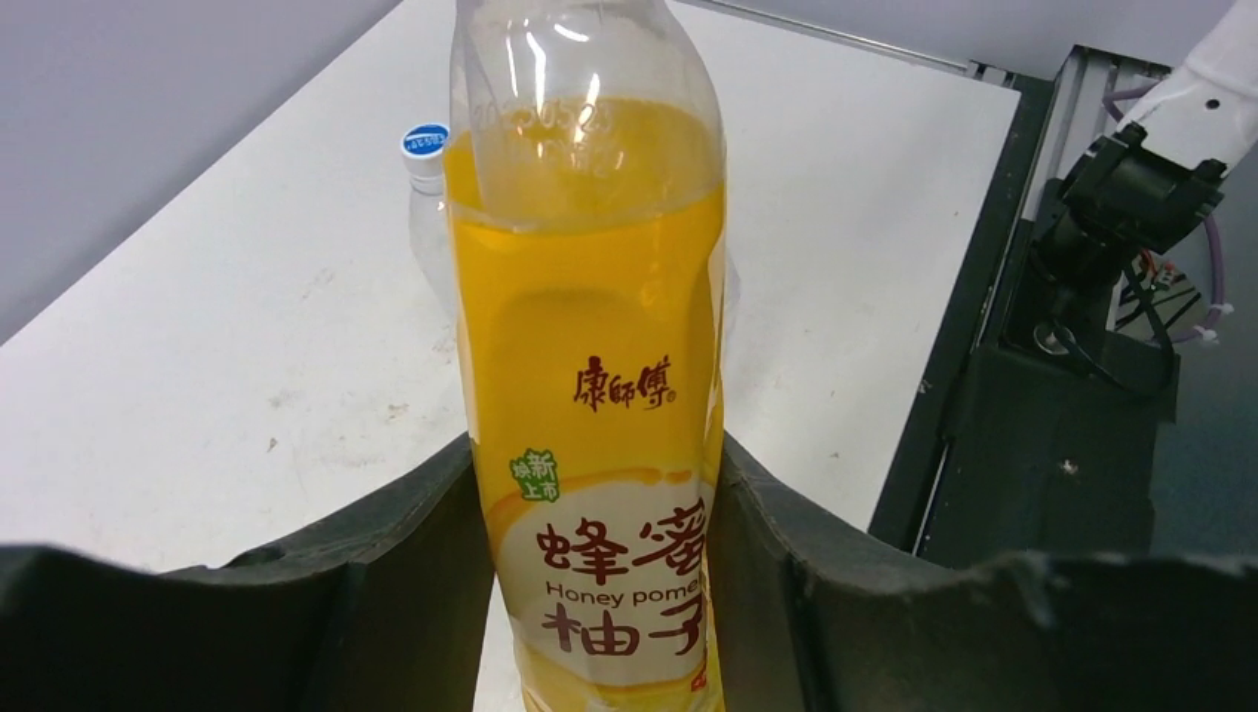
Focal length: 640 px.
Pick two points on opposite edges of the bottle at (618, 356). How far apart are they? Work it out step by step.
Actual span ≈ 3.9 cm
Endpoints: (460, 356), (720, 356)
Apparent span = 720 − 460 = 260 px
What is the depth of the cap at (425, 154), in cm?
34.3
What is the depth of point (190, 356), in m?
0.533
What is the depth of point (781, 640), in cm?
7.1
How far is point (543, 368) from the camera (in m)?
0.089
